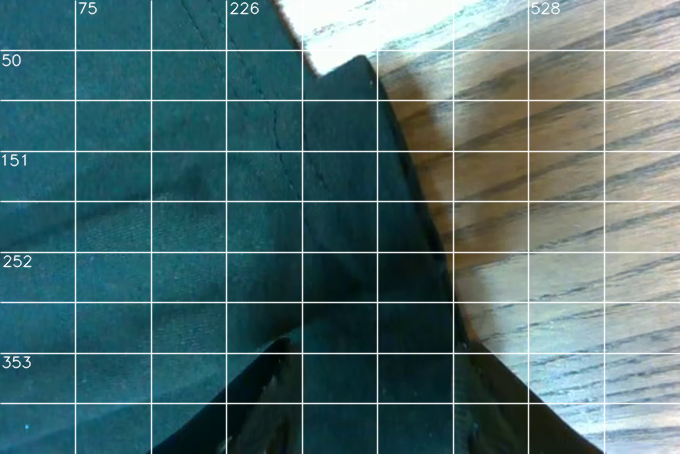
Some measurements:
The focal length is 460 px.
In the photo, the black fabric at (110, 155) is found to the left of the gripper.
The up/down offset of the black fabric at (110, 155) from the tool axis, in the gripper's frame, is 0.031 m up.
